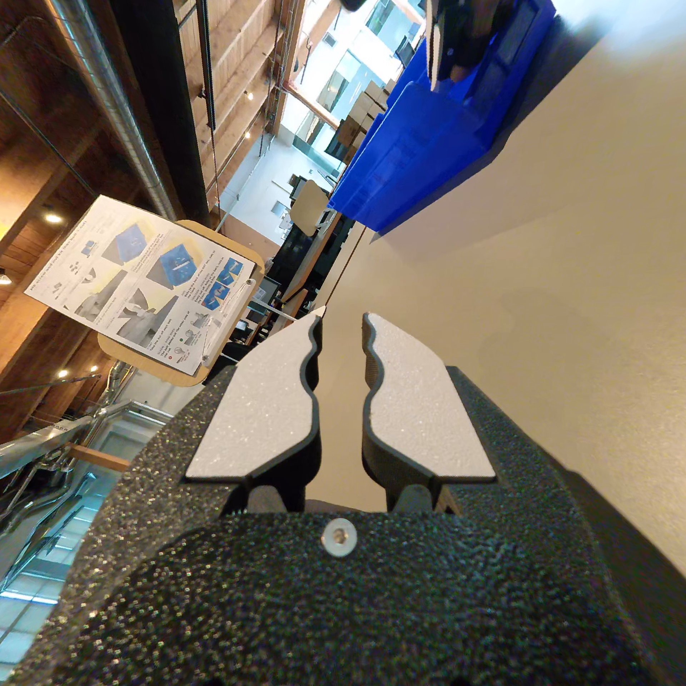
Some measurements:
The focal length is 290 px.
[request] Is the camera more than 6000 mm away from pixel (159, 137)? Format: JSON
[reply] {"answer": false}
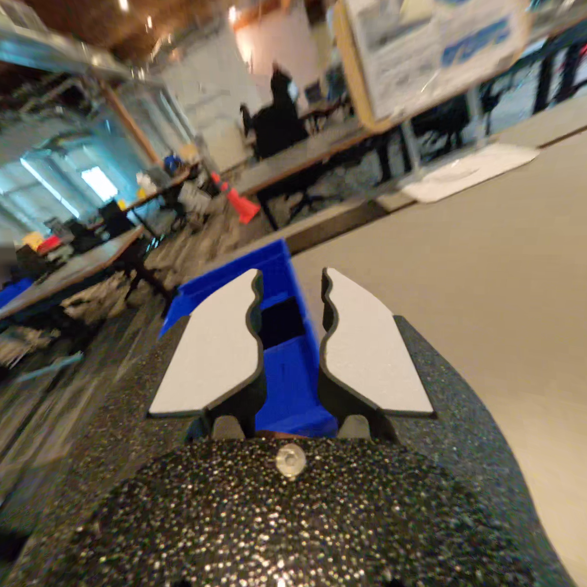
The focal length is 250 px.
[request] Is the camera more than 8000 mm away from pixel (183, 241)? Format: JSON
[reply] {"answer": false}
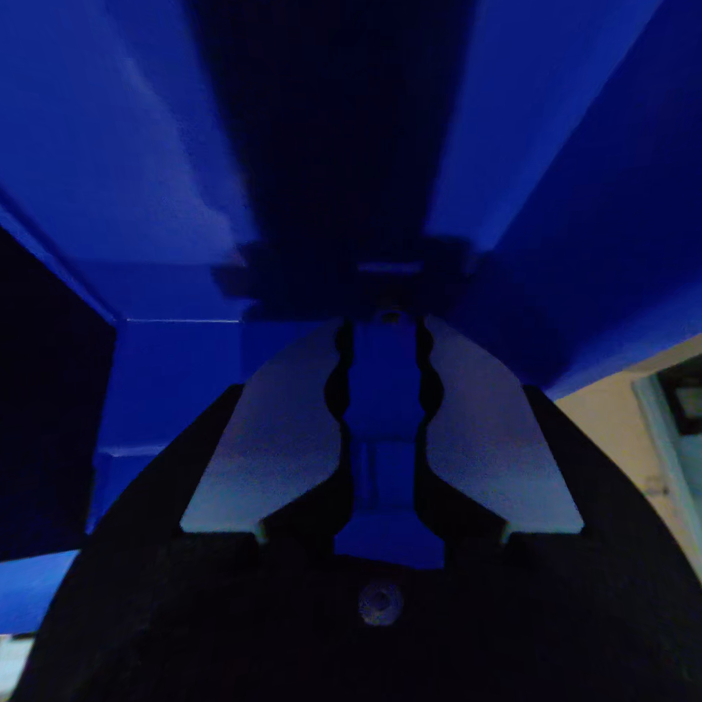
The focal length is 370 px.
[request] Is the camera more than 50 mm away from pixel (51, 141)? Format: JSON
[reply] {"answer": true}
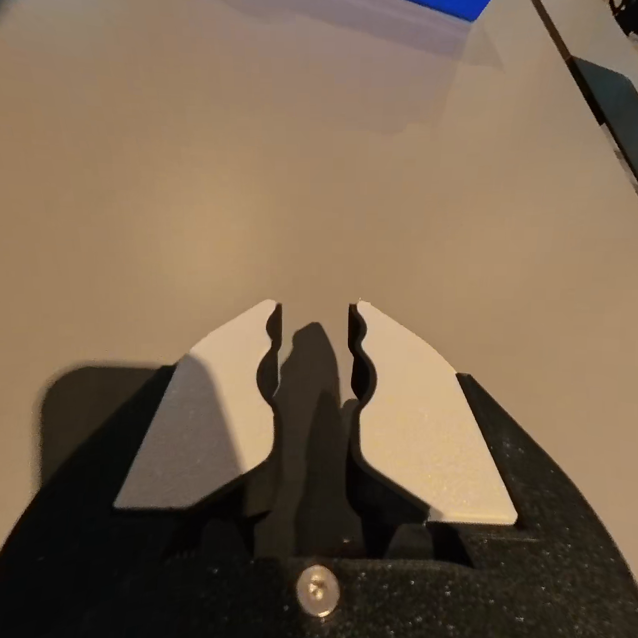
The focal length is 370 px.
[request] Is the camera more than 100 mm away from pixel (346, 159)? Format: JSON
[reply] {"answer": true}
